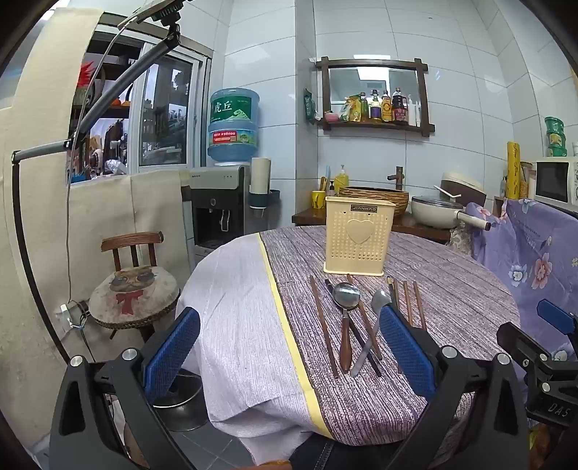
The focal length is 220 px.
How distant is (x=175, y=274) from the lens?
1.035 m

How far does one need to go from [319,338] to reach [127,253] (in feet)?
2.641

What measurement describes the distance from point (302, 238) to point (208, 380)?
20.66 inches

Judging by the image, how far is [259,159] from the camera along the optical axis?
94.2 cm

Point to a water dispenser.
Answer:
[216, 213]

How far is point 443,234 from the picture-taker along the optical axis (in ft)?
2.759

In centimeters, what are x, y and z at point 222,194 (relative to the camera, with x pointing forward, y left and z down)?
(98.1, 30.7, -18.6)

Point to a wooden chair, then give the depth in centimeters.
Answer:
(134, 286), 55.3 centimeters

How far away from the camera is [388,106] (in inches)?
43.28

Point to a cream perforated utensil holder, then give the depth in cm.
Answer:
(359,237), 42.7 cm

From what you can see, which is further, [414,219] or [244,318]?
[414,219]

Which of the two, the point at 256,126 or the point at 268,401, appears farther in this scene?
the point at 256,126

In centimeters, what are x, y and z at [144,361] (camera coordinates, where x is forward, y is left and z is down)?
(6.0, 5.4, 4.6)

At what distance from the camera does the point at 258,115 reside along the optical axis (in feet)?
3.644

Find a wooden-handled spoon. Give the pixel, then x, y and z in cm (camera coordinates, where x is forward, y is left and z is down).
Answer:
(346, 297), at (32.4, -8.9, 9.5)

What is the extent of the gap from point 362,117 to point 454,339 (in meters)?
1.317

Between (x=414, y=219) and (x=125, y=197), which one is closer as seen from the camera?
(x=125, y=197)

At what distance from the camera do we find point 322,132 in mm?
1384

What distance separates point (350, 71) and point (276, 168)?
91.4 cm

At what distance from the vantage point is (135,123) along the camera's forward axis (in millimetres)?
720

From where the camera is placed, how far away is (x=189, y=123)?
3.353 ft
